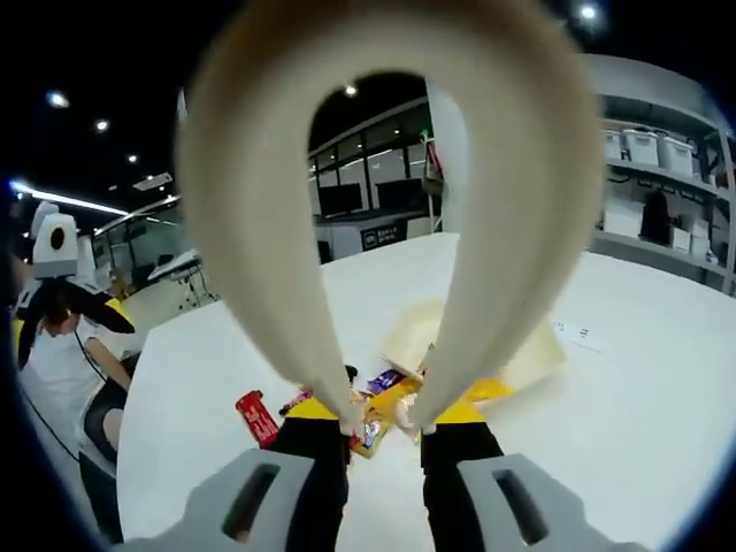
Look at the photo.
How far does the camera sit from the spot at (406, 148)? 333.6 cm
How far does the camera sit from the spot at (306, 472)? 4.7 cm
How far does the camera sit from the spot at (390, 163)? 363.0 cm
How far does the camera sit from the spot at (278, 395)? 23.6 cm
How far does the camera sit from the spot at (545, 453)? 12.6 cm
